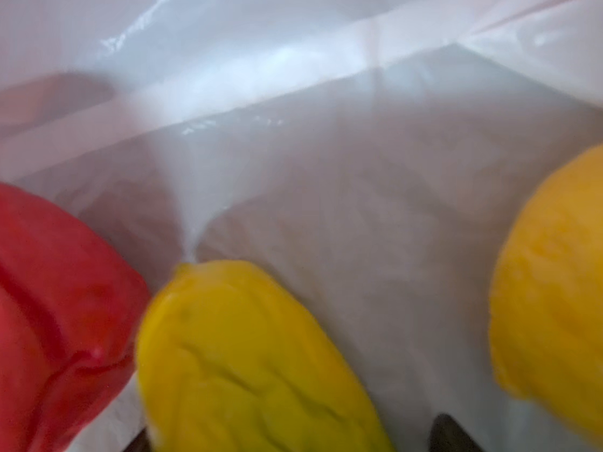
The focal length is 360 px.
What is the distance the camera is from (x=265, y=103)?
102mm

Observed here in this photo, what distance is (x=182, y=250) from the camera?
0.382 ft

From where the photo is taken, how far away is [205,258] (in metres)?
0.12

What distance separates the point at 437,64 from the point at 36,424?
0.409ft

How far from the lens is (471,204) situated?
97 millimetres

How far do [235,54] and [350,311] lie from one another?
76 mm

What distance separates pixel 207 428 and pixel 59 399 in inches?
1.63

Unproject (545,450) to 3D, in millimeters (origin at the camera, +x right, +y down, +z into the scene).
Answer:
(67, 58, 100)

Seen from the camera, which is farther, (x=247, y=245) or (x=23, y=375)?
(x=247, y=245)

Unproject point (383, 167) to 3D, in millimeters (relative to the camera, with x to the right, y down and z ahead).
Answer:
(22, -15, 101)

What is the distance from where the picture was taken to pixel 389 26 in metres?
0.09

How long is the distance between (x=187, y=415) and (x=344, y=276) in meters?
0.06

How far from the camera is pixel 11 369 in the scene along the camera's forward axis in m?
0.07

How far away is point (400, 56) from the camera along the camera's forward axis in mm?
94

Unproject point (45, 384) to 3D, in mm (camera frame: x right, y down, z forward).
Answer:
(-59, 34, 81)

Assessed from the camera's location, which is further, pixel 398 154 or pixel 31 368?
pixel 398 154

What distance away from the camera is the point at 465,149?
9.5 centimetres

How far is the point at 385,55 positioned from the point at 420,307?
65 millimetres

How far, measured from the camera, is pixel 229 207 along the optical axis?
111 millimetres
